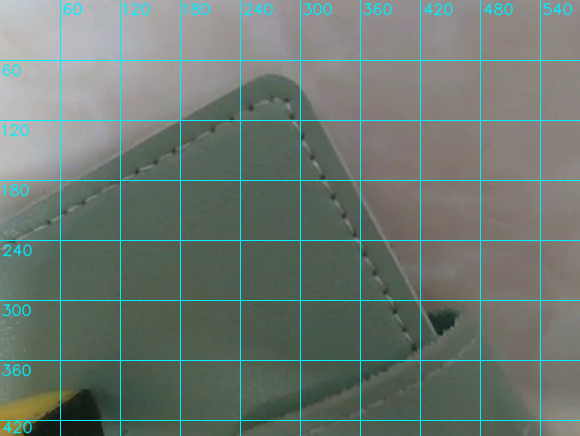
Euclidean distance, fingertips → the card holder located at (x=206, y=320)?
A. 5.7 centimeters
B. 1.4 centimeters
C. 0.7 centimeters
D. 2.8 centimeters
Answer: D
